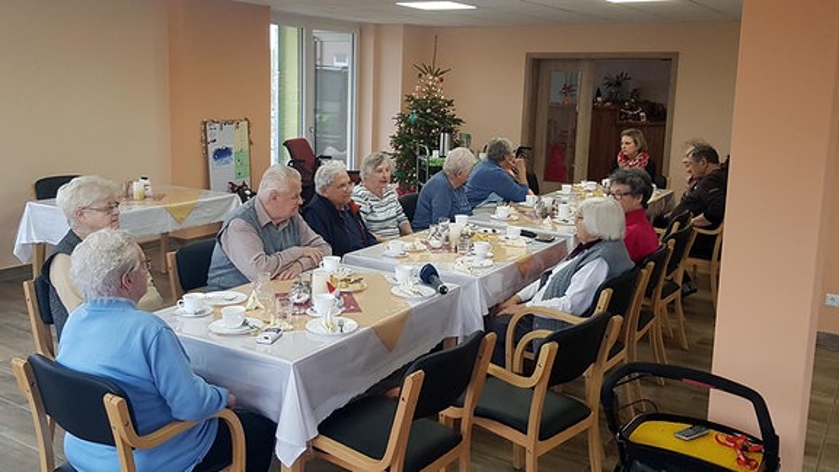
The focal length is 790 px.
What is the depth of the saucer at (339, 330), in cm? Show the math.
Opposite edges: (305, 326), (358, 326)
Physical size ≈ 19.5 cm
Apparent size = 358 − 305 = 53 px
Depth = focal length × physical size ÷ apparent size = 790 × 19.5 ÷ 53 = 290.7 cm
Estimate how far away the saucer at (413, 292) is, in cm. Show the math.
Opposite edges: (391, 292), (435, 291)
Physical size ≈ 19.0 cm
Apparent size = √((435 − 391)² + (292 − 291)²) = 44 px
Depth = focal length × physical size ÷ apparent size = 790 × 19.0 ÷ 44 = 341.1 cm
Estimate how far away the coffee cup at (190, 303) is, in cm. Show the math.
Opposite edges: (178, 305), (205, 305)
Physical size ≈ 10.3 cm
Apparent size = 205 − 178 = 27 px
Depth = focal length × physical size ÷ apparent size = 790 × 10.3 ÷ 27 = 301.4 cm
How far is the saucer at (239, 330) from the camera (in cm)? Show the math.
Opposite edges: (208, 327), (262, 325)
Physical size ≈ 19.2 cm
Apparent size = √((262 − 208)² + (327 − 325)²) = 54 px
Depth = focal length × physical size ÷ apparent size = 790 × 19.2 ÷ 54 = 280.9 cm
